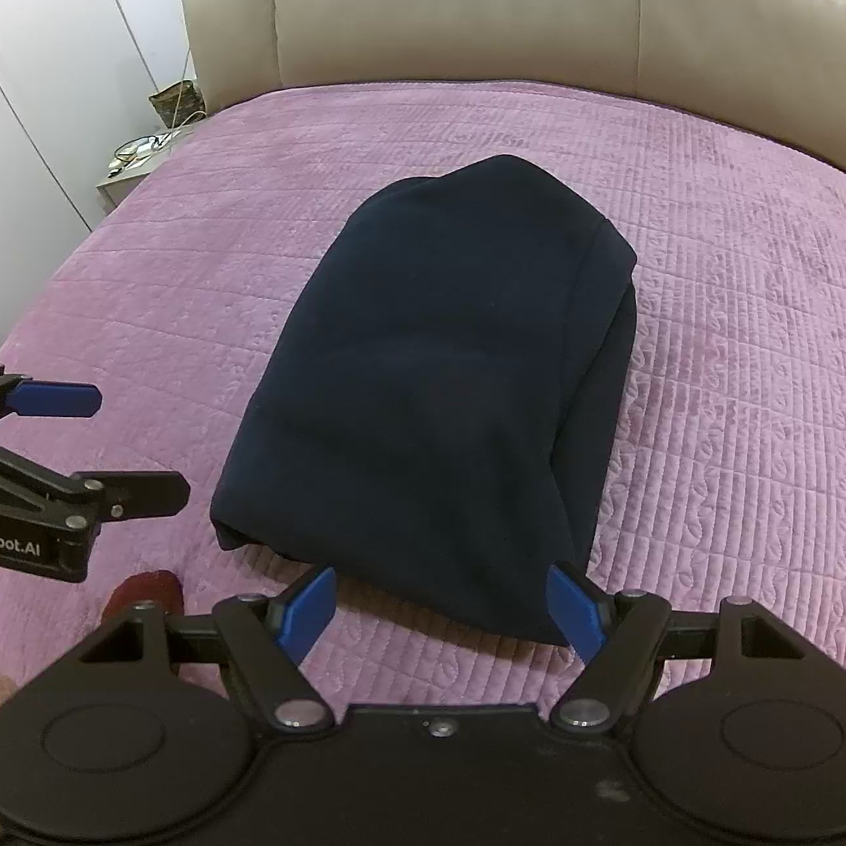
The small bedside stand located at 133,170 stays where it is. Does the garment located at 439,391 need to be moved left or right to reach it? Left
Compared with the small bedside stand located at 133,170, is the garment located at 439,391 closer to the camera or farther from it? Closer
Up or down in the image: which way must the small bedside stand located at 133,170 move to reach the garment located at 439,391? Down
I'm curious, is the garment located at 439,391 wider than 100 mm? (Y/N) Y
